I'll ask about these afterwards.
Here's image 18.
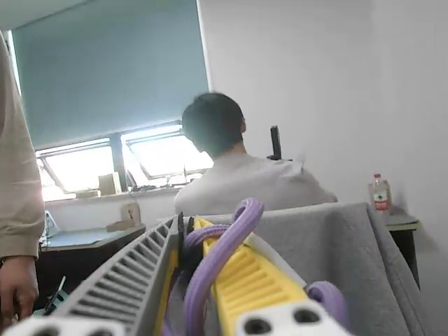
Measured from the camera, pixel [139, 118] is 7.4 feet away.
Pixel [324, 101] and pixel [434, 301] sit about 3.8 feet from each other.
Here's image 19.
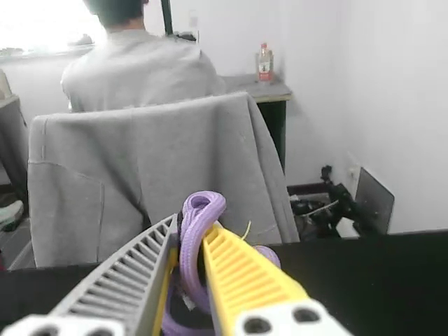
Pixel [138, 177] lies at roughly 2.2 feet from the camera.
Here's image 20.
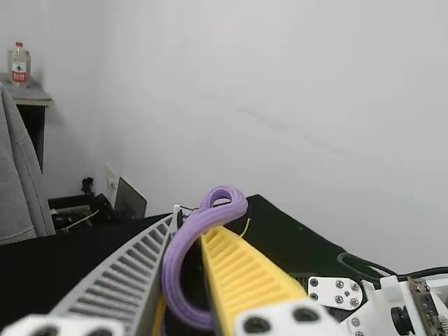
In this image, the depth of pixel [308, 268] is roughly 2.3 feet.
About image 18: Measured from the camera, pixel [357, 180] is 5.9 feet away.
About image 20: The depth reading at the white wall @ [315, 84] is 2.8 feet.
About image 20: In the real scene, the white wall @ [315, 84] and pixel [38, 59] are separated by 5.3 feet, point to point.
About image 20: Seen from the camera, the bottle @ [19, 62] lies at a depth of 5.8 feet.
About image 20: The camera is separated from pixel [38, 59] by 5.8 feet.
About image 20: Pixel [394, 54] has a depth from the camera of 2.3 feet.
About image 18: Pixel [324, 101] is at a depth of 5.9 feet.
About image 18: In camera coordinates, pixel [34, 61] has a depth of 8.2 feet.
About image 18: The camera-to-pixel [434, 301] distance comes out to 5.0 feet.
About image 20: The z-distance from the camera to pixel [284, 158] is 3.1 feet.
